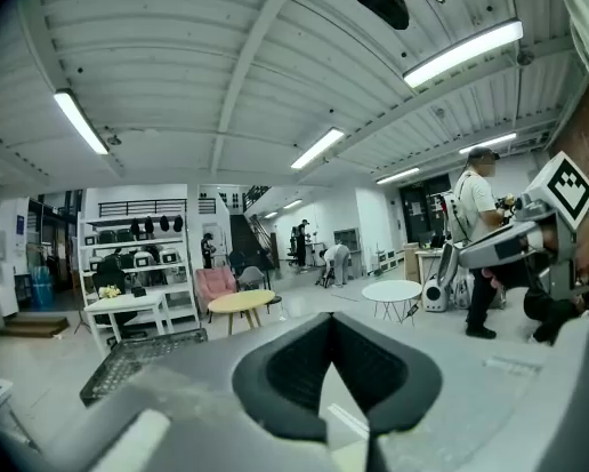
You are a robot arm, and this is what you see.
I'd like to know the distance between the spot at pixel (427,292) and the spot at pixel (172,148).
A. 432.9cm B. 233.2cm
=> A
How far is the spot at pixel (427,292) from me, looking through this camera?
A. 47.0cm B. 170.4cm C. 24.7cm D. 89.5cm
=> B
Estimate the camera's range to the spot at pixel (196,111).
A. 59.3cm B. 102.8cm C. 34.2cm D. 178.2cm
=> D
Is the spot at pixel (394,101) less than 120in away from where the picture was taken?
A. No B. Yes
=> B
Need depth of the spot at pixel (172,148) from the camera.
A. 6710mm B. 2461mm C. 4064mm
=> B
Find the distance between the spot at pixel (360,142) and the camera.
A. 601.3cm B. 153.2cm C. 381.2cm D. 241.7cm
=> D
